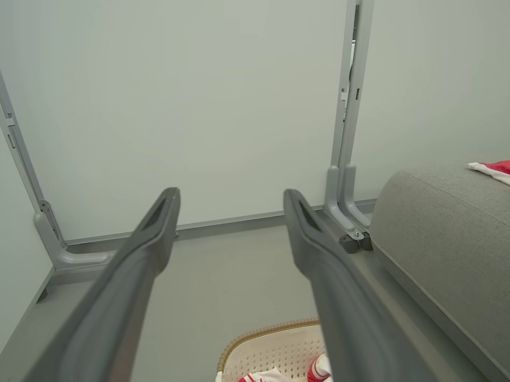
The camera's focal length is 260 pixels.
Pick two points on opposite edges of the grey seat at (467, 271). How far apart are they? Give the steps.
Actual span: about 37.0 cm
Edge pixels: (467, 169), (467, 355)
Apparent span = 355 - 169 = 186 px
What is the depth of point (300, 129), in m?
0.841
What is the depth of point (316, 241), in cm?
8.1
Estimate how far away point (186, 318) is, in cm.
66.5
